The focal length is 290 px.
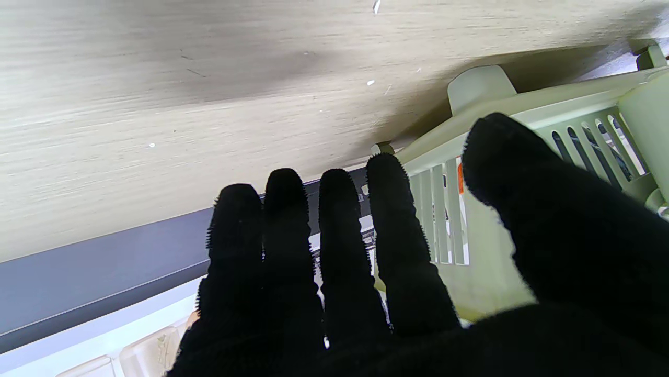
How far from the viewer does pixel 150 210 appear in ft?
1.311

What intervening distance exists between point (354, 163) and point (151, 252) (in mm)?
404

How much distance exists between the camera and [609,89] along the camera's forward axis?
0.244 metres

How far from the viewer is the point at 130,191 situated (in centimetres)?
28.3

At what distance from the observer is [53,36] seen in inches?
3.69

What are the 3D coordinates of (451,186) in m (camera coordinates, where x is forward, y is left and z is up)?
(0.265, -0.106, 0.000)

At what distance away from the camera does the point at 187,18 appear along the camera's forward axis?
0.104m

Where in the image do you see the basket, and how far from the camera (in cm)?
(527, 110), 21.0 cm

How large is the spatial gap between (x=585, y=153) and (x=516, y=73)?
0.103 meters

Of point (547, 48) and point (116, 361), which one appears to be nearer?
point (547, 48)

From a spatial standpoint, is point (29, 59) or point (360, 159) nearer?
point (29, 59)

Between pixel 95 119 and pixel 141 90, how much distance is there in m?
0.036

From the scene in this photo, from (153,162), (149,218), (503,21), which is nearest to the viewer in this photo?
(503,21)

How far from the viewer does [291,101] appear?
0.650 feet

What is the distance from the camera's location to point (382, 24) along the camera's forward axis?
14.4 cm

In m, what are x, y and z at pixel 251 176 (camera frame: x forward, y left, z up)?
(0.370, 0.112, 0.013)

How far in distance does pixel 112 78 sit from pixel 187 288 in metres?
0.485

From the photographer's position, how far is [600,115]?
250 millimetres
